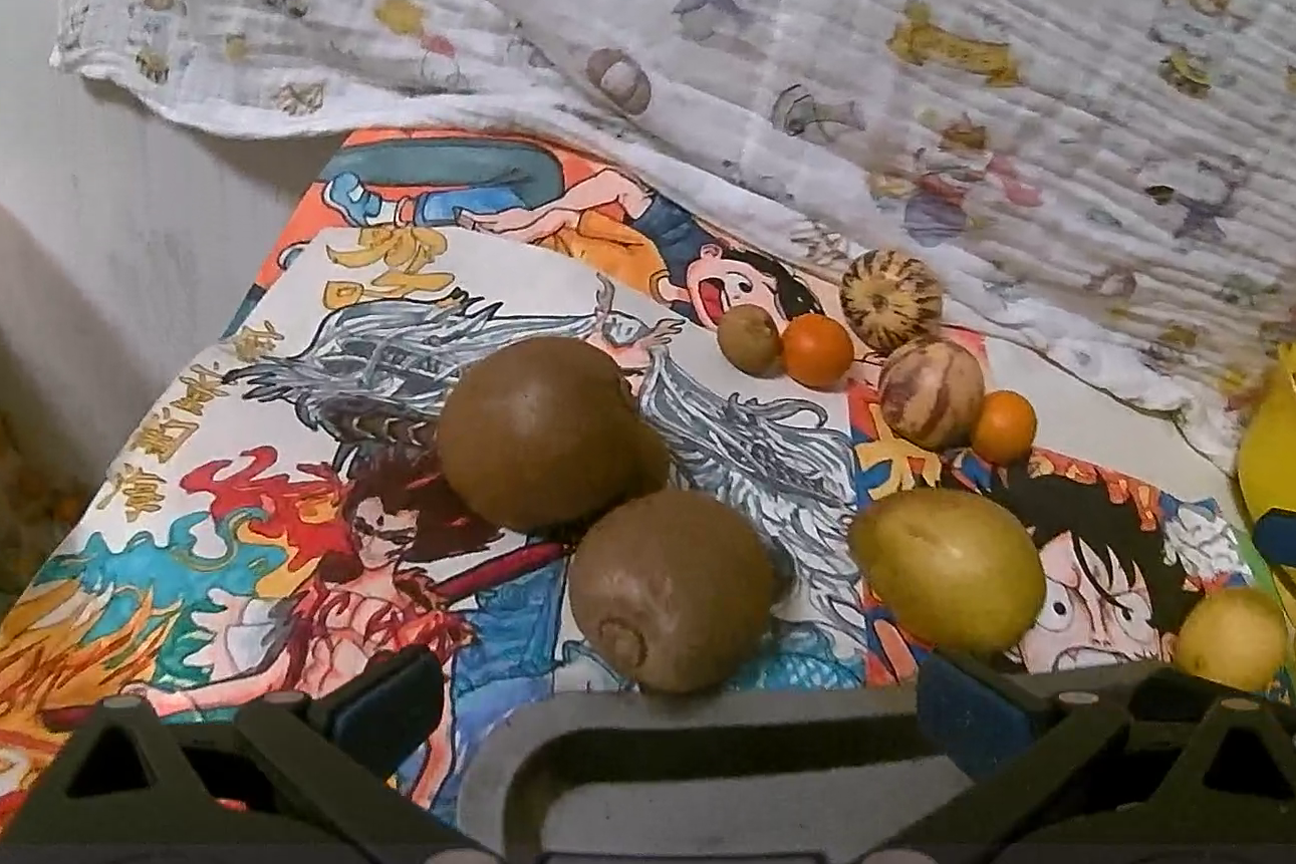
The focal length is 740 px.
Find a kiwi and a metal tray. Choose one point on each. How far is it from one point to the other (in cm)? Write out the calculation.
Kiwi: at (670, 588), depth ≈ 19.3 cm
Metal tray: at (725, 756), depth ≈ 19.7 cm
Gap in the image plane ≈ 5.1 cm
Depth gap = 19.7 − 19.3 = 0.4 cm
Straight-line distance = √(gap in the image plane² + depth gap²) = √(5.1² + 0.4²) = 5.1 cm
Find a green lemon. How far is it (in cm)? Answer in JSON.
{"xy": [951, 569], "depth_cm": 23.1}
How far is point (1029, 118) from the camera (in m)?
0.33
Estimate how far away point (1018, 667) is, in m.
0.26
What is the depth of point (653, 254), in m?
0.35
